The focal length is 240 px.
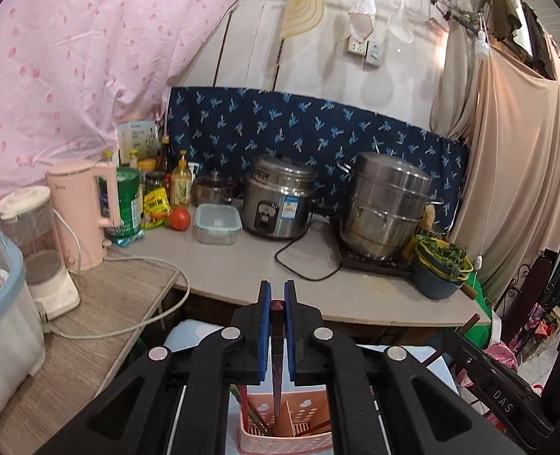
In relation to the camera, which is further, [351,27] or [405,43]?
[405,43]

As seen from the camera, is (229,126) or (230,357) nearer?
(230,357)

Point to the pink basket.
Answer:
(277, 436)

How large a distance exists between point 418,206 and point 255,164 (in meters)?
0.549

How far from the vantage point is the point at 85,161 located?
1.286 ft

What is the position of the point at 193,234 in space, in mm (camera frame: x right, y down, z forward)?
(-285, 24, 744)

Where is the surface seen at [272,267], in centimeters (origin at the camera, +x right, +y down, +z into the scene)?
(-2.3, 11.4, 67.7)

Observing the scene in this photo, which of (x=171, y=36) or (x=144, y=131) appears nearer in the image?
(x=171, y=36)

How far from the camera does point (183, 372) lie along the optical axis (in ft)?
0.212

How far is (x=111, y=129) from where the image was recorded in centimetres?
65.0

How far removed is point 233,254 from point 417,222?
0.596 metres

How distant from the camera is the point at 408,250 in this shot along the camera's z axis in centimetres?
79.2

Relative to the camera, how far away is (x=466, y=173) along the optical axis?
0.851m

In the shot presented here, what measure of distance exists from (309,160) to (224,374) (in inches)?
38.49

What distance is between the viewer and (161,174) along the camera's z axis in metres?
0.782

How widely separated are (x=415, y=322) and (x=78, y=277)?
0.870 metres

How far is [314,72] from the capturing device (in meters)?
0.905

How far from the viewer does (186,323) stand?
476 millimetres
